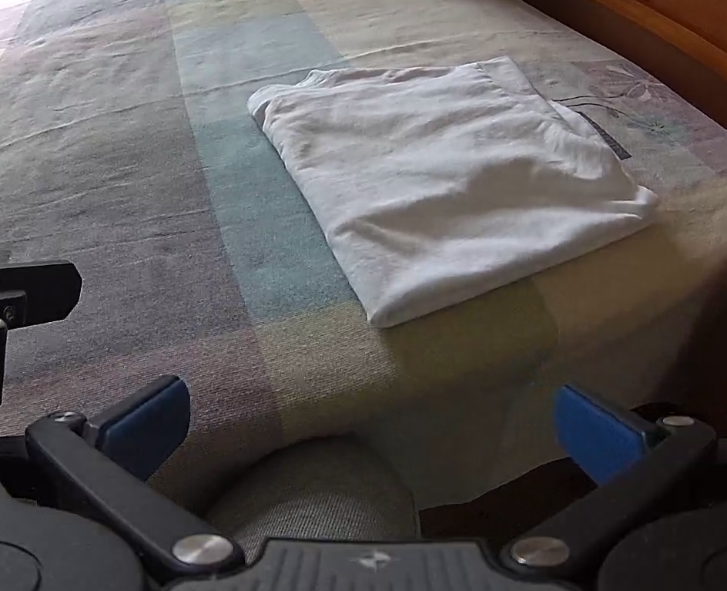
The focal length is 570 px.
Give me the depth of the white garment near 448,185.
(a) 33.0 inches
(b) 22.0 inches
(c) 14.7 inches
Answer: c
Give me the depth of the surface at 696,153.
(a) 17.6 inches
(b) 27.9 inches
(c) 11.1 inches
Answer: a
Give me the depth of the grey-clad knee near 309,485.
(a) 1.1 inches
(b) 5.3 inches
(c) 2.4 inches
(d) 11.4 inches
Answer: d
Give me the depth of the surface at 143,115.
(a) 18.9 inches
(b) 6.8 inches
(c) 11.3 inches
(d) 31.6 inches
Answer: a
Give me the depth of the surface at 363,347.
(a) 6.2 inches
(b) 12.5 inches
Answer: b
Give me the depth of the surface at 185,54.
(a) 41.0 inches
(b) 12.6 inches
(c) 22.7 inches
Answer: c
